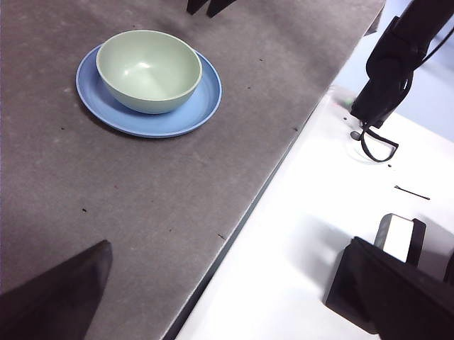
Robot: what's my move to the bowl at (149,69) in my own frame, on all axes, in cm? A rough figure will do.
left by 13 centimeters, up by 4 centimeters, forward by 40 centimeters
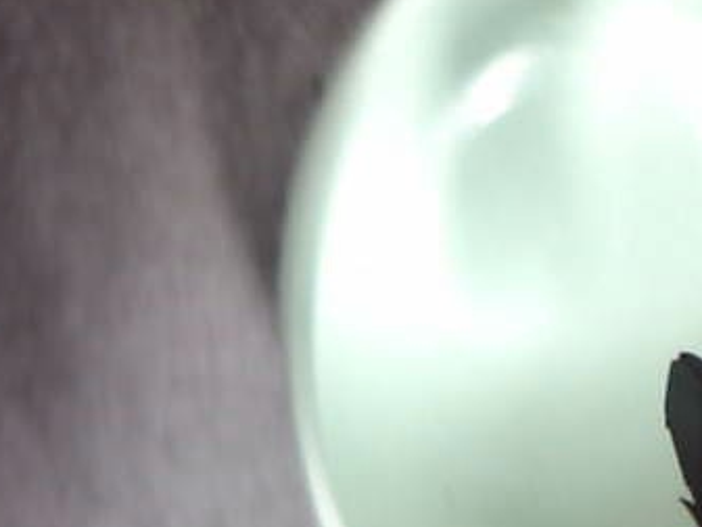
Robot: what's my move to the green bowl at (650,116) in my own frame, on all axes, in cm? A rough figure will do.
right by 6 centimeters, up by 1 centimeter, forward by 7 centimeters
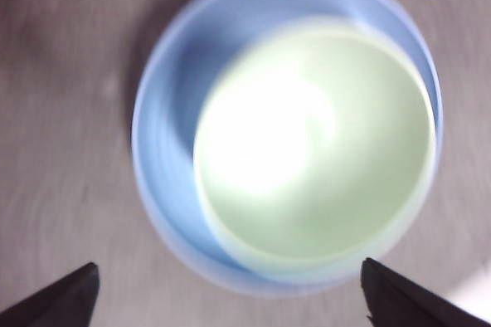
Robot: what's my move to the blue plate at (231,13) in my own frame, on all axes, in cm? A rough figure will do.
left by 0 centimeters, up by 8 centimeters, forward by 13 centimeters
